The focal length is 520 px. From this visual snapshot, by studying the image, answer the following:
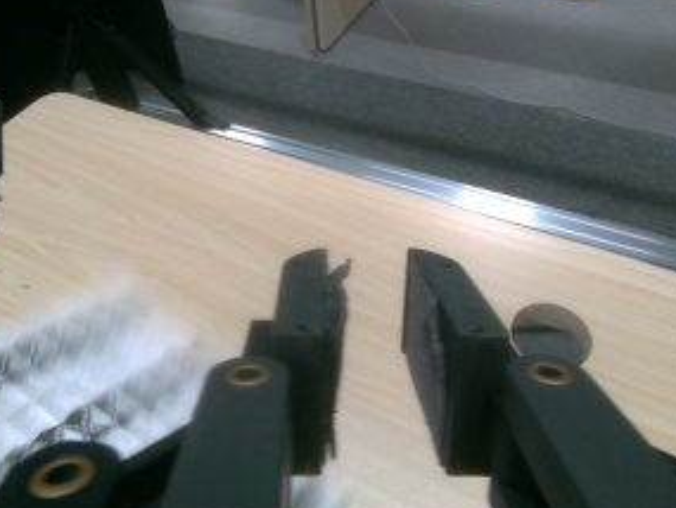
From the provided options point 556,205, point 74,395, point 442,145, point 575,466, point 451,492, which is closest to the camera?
point 575,466

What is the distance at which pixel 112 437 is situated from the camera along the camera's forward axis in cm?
30.8

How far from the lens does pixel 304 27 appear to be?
1761mm

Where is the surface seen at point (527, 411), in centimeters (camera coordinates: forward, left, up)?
(6.4, -2.3, -1.9)

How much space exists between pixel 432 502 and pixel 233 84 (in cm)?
152.8

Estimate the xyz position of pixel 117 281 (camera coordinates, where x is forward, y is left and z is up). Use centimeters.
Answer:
(38.1, 16.7, -2.1)

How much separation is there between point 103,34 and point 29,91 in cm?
23.9

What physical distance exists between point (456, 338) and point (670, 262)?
47.29 inches

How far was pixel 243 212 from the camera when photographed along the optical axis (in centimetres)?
41.8

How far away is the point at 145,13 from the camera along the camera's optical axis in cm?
125.4

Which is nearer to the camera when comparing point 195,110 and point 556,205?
point 556,205

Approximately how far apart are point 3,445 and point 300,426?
0.318 m

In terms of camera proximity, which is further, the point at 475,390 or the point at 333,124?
the point at 333,124

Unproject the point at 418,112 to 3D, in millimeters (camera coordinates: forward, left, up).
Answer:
(1455, -225, 396)

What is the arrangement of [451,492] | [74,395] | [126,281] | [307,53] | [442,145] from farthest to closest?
[307,53], [442,145], [126,281], [74,395], [451,492]

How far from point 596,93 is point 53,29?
1.444m

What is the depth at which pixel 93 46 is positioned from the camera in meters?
1.335

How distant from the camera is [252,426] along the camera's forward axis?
60mm

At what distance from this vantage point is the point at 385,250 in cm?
38.7

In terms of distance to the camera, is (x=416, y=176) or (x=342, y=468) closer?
(x=342, y=468)

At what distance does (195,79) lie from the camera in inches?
64.22

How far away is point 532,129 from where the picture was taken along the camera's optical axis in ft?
4.540

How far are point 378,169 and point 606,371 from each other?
1023 mm
